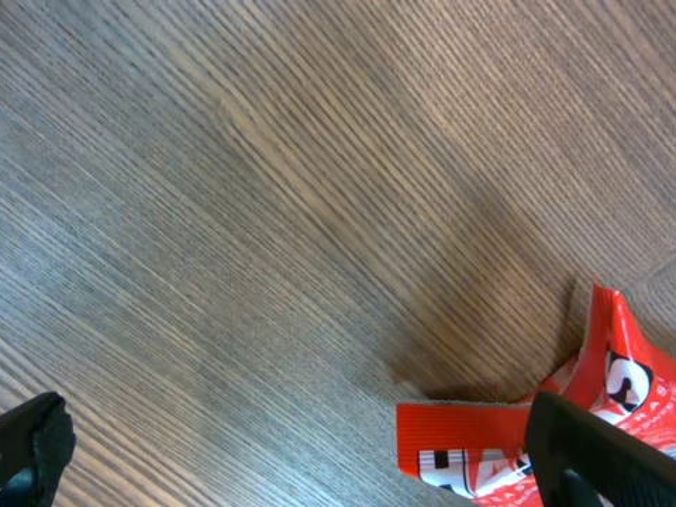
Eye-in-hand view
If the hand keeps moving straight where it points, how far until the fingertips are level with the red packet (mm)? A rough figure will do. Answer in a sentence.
The forward offset of the red packet from the gripper's fingertips along the approach axis is 58 mm.
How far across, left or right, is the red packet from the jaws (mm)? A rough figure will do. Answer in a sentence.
The arm's lateral step to align the jaws with the red packet is 129 mm to the right.
